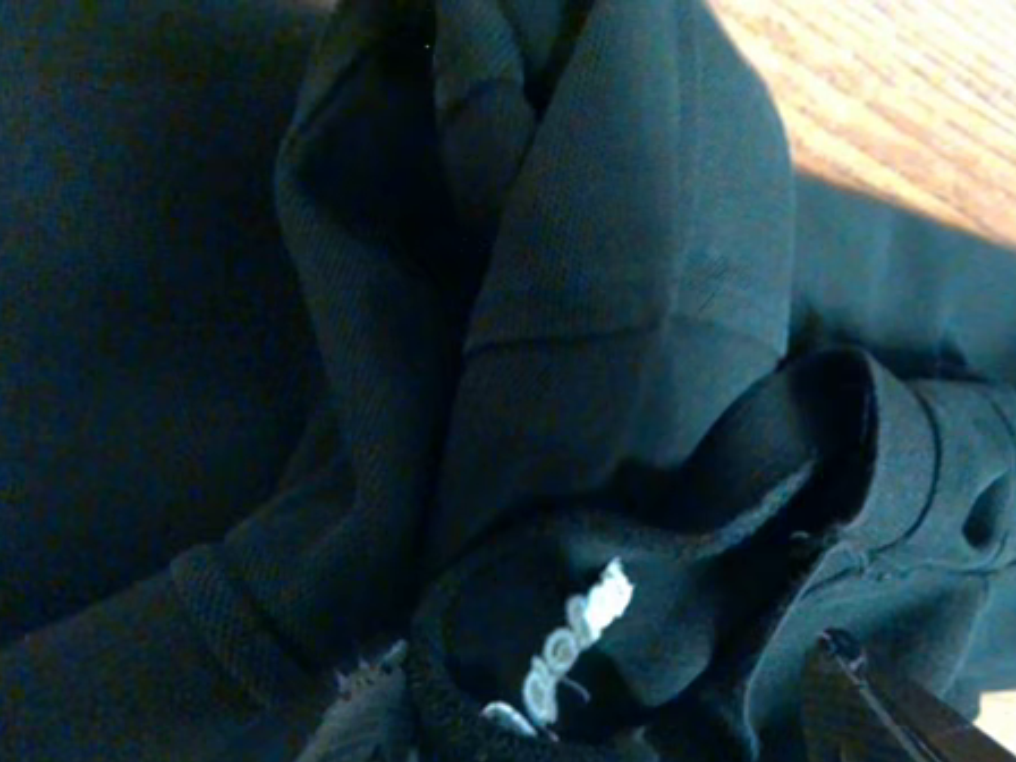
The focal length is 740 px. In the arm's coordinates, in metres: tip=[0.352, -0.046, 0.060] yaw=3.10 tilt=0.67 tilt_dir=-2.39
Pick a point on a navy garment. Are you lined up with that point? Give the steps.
Navy garment: pixel (295, 420)
Going straight down, the gripper lands at: (545, 630)
Gap right in the picture ≈ -0.030 m
Gap up in the picture ≈ 0.031 m
Picture right, in the arm's axes = (cos(yaw), sin(yaw)) = (cos(3.10), sin(3.10)) = (-0.999, 0.042)
Picture up, in the arm's axes = (-sin(yaw), cos(yaw)) = (-0.042, -0.999)
Move = gap right × picture right + gap up × picture up = -0.030 × (-0.999, 0.042) + 0.031 × (-0.042, -0.999) = (0.029, -0.032) m
Target = tip + move = (0.352, -0.046) + (0.029, -0.032) = (0.381, -0.078) m
Length of the move = √(0.029² + (-0.032)²) = 0.043 m
Lined up (within 0.02 m)? 0.043 ≥ 0.02, so no
